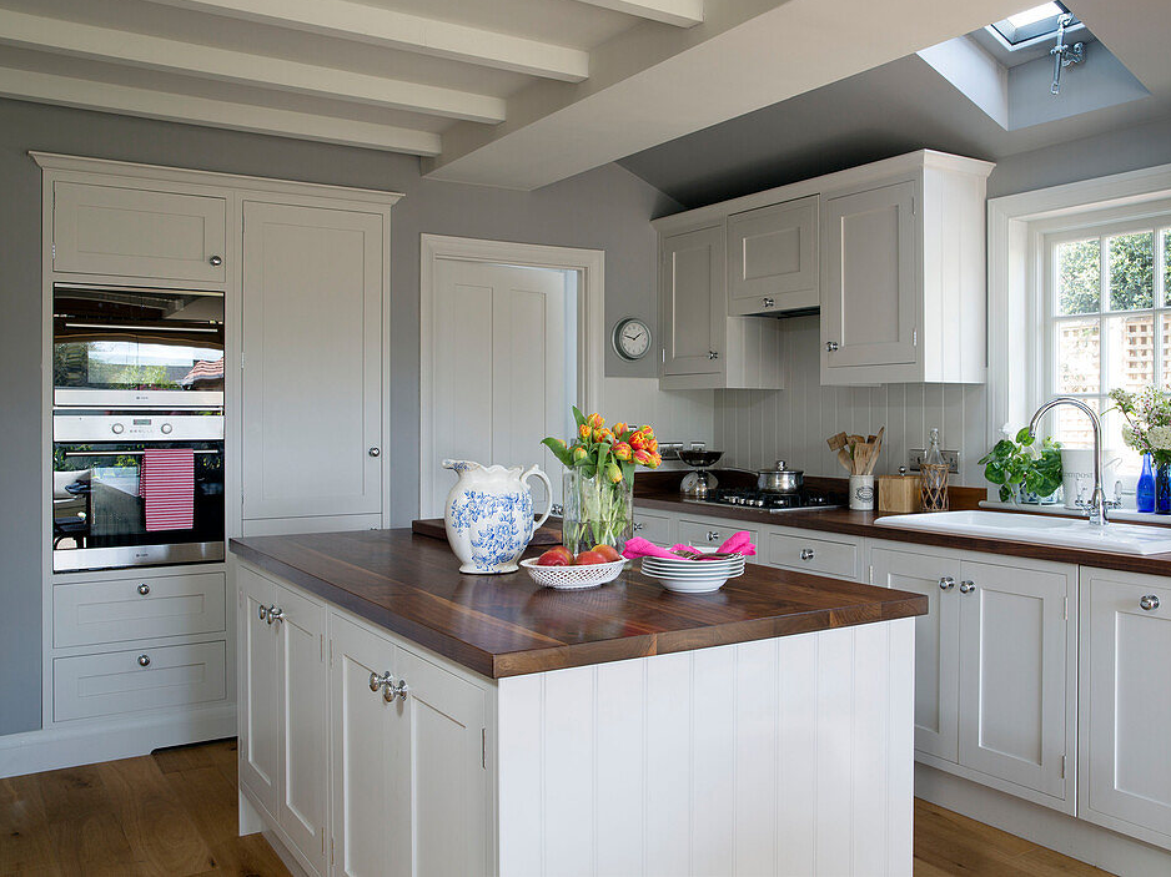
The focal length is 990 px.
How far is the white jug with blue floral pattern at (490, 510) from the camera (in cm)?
244.3
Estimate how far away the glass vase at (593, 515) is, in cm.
237.7
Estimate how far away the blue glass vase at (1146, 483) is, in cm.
343.4
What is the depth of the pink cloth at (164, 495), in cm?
405.1
